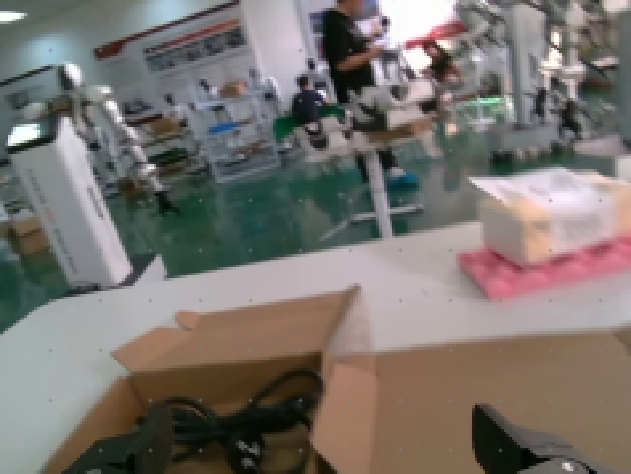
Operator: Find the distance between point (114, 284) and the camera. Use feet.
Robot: 7.5 ft
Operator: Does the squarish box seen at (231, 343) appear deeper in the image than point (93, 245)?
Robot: no
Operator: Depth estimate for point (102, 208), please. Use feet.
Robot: 7.8 ft
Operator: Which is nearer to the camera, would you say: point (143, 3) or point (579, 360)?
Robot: point (579, 360)
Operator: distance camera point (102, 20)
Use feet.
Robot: 19.8 ft
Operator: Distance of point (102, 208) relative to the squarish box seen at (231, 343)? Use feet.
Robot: 7.0 ft
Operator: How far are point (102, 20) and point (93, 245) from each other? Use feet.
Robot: 17.3 ft
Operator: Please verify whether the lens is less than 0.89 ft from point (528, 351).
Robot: no
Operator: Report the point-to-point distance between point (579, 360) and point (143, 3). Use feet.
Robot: 23.2 ft
